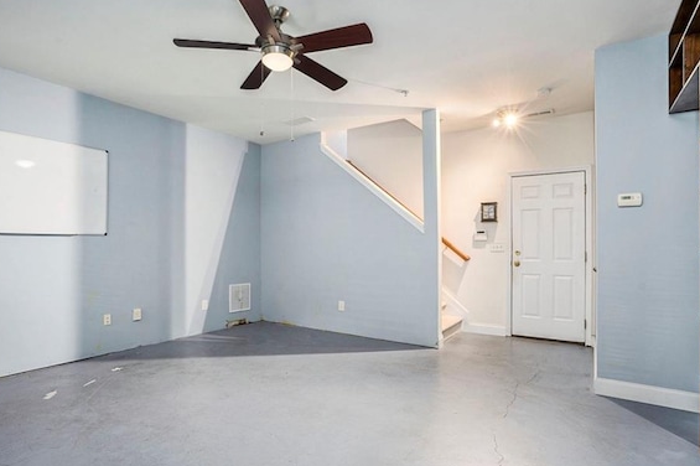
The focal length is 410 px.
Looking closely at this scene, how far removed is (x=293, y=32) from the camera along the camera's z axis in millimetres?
2714

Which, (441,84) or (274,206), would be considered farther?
(274,206)

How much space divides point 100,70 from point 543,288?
4833mm

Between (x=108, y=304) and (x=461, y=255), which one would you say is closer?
(x=108, y=304)

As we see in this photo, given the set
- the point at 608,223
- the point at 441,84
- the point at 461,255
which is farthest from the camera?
the point at 461,255

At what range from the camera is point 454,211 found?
5.15m

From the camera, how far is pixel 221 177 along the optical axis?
17.2 feet

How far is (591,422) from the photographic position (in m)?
2.47

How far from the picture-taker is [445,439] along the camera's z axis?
2257mm

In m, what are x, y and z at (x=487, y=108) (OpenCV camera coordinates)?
(1.43, -1.29, 4.25)

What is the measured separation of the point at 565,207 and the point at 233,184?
13.3 feet

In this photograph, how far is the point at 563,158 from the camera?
4.52 m

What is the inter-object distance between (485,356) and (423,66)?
270 centimetres

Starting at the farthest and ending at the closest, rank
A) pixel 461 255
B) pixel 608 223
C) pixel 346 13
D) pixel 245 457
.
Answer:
pixel 461 255 > pixel 608 223 > pixel 346 13 > pixel 245 457

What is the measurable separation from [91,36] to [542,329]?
4.98 metres

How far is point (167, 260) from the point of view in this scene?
458 centimetres

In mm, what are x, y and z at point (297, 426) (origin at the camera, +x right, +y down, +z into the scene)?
(-313, 1167, 2411)

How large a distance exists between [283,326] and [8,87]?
145 inches

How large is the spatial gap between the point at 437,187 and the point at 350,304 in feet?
5.76

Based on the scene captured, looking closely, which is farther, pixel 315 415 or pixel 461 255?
pixel 461 255

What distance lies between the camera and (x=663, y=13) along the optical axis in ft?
8.34

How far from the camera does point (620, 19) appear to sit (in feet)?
8.53

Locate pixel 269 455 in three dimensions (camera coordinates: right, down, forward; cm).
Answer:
(-42, 116, 209)
